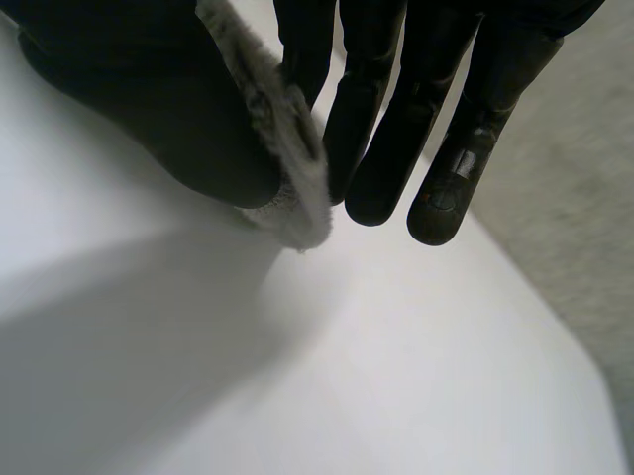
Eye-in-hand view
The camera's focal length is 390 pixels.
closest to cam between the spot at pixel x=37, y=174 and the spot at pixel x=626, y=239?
spot at pixel x=37, y=174

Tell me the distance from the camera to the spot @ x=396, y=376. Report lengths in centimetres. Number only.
25.6

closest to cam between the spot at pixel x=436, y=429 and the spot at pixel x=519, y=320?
spot at pixel x=436, y=429

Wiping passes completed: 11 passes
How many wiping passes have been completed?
11 passes.

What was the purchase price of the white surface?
That cannot be determined from the image.

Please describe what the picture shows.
A black robotic hand holds a fuzzy grey piece of fabric above a smooth white surface, with a blurred grey area beyond its edge.

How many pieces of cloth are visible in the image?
One piece of cloth.

